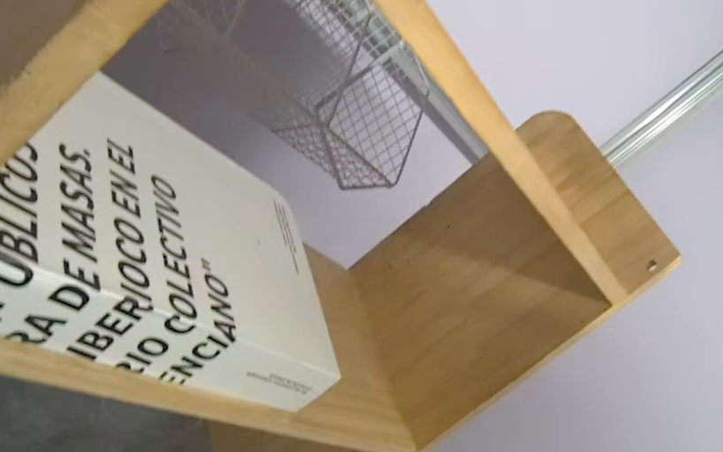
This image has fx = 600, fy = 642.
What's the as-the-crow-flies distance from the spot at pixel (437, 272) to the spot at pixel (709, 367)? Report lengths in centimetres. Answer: about 48.4 centimetres
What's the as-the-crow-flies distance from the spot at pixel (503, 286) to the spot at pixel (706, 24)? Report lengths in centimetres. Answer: about 59.3 centimetres
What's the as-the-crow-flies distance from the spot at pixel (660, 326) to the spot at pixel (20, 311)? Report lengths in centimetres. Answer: about 80.2 centimetres
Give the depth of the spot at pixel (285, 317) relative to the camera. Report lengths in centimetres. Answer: about 38.1 centimetres
